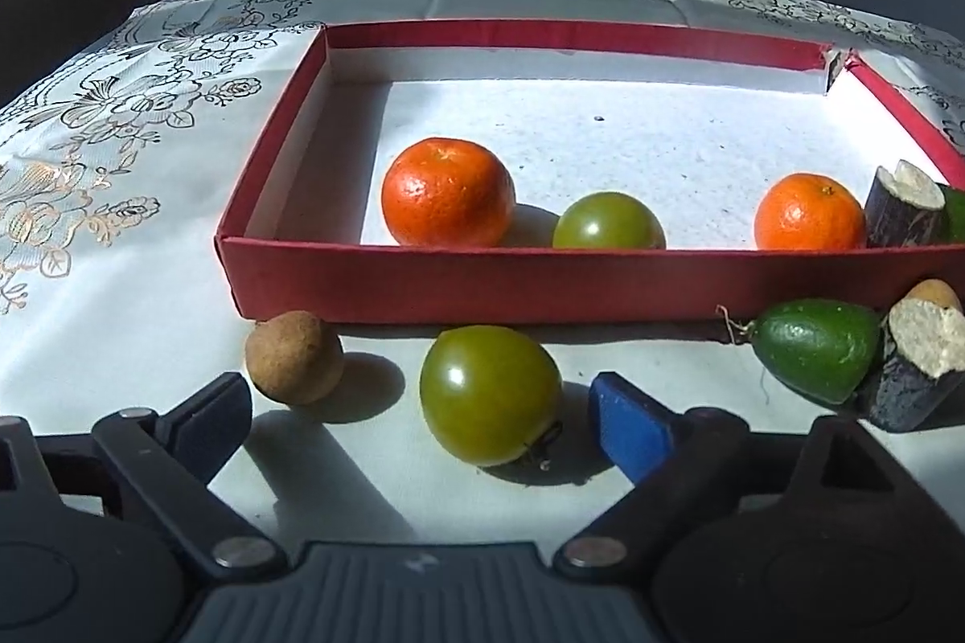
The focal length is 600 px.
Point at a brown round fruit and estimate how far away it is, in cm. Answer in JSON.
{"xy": [293, 358], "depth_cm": 14.9}
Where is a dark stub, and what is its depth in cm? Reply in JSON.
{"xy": [906, 206], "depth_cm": 16.8}
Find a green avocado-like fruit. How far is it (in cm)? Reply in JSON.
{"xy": [815, 360], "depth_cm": 14.0}
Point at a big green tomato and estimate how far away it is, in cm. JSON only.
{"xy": [488, 393], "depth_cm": 13.0}
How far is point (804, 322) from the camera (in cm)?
14.5
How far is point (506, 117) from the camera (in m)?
0.28
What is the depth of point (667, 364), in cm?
16.5
